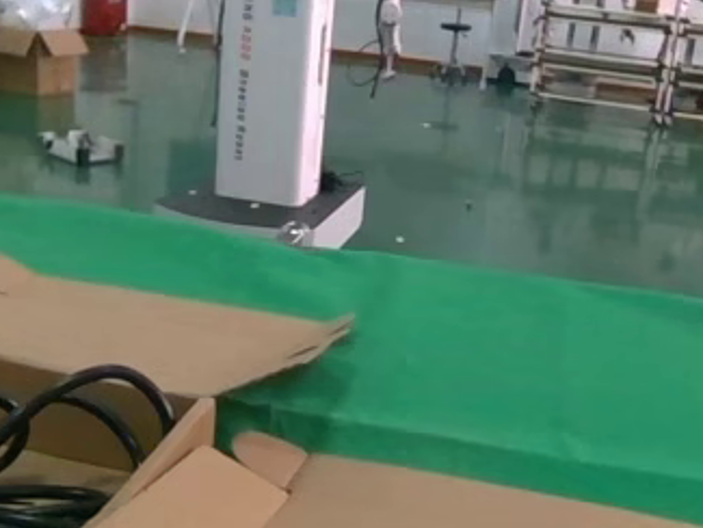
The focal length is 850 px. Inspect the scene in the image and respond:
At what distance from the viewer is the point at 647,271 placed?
3.216m

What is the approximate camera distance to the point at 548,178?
433.3 centimetres

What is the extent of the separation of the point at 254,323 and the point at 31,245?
25.1 cm

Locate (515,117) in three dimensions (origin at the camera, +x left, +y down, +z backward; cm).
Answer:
(-110.6, -98.1, -560.3)

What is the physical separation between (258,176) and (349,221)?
39.4 centimetres

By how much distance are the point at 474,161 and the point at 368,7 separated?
2.111 metres

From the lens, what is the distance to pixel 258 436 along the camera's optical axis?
485 millimetres

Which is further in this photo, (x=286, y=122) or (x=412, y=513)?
(x=286, y=122)

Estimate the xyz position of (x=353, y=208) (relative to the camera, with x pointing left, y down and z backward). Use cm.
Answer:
(-1.1, -19.3, -295.6)

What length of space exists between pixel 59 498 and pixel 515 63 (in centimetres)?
625.6

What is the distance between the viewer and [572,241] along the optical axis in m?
3.465

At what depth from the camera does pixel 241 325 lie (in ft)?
2.065

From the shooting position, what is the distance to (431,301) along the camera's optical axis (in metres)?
0.711

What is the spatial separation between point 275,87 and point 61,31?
10.605 ft

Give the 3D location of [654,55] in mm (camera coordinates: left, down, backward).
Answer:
(-2161, -1490, -5853)

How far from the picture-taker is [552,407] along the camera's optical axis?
0.559 meters

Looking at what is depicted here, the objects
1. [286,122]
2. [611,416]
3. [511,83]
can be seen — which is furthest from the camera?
[511,83]

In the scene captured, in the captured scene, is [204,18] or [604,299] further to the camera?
[204,18]

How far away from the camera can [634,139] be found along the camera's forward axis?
17.511 feet

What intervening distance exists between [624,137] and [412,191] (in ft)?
6.775

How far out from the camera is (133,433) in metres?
0.436

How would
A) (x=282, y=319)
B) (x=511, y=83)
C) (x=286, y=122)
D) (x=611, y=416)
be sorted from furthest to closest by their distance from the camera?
(x=511, y=83) > (x=286, y=122) > (x=282, y=319) > (x=611, y=416)

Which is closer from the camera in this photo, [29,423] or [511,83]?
[29,423]
